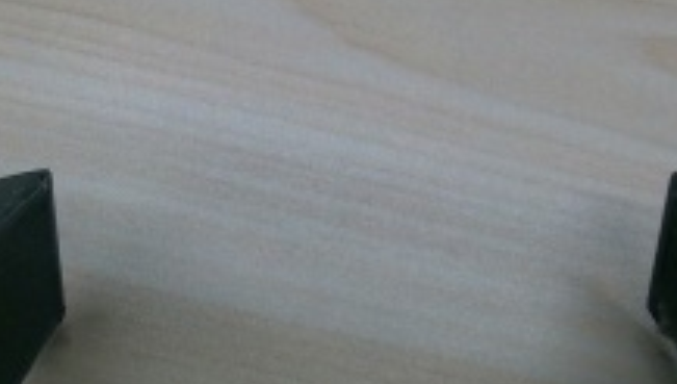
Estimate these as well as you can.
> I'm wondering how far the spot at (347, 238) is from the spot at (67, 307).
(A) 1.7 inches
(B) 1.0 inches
A
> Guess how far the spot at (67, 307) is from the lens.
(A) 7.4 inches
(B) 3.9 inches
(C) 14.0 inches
B
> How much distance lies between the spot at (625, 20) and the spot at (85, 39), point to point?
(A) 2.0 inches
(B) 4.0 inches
B
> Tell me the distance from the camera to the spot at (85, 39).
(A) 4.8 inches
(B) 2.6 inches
A
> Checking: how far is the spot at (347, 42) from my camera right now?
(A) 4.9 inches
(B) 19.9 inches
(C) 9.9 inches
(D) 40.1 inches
A
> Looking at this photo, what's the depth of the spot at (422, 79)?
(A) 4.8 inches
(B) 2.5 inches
A
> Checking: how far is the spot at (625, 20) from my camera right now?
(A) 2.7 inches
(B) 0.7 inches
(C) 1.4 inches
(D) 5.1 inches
D
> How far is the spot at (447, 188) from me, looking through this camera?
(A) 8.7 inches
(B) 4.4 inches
B
